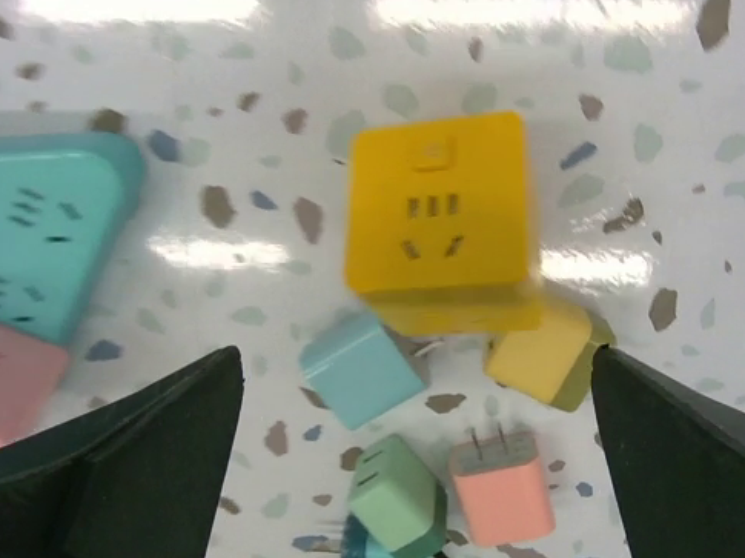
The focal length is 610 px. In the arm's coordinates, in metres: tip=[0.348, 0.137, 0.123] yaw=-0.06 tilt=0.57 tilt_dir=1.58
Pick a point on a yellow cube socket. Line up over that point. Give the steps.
Yellow cube socket: pixel (444, 220)
Going straight down, the gripper lands at: (422, 301)
Gap right in the image ~ 0.007 m
Gap up in the image ~ 0.026 m
Image right, in the arm's axes = (cos(yaw), sin(yaw)) = (cos(-0.06), sin(-0.06)) = (0.998, -0.060)
Image up, in the arm's axes = (-sin(yaw), cos(yaw)) = (0.060, 0.998)
Move = gap right * image right + gap up * image up = 0.007 * (0.998, -0.060) + 0.026 * (0.060, 0.998) = (0.009, 0.026) m
Target = tip + move = (0.348, 0.137) + (0.009, 0.026) = (0.357, 0.163) m
Distance to move = sqrt(0.009**2 + 0.026**2) = 0.028 m
Already lined up (within 0.02 m)? 0.028 >= 0.02, so no
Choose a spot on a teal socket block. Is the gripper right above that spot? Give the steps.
Teal socket block: pixel (363, 369)
Going straight down, the gripper lands at: (422, 301)
Gap right in the image ~ -0.027 m
Gap up in the image ~ -0.048 m
Image right, in the arm's axes = (cos(yaw), sin(yaw)) = (cos(-0.06), sin(-0.06)) = (0.998, -0.060)
Image up, in the arm's axes = (-sin(yaw), cos(yaw)) = (0.060, 0.998)
Move = gap right * image right + gap up * image up = -0.027 * (0.998, -0.060) + (-0.048) * (0.060, 0.998) = (-0.030, -0.046) m
Target = tip + move = (0.348, 0.137) + (-0.030, -0.046) = (0.318, 0.091) m
Distance to move = sqrt((-0.030)**2 + (-0.046)**2) = 0.055 m
Lined up (within 0.02 m)? 0.055 >= 0.02, so no
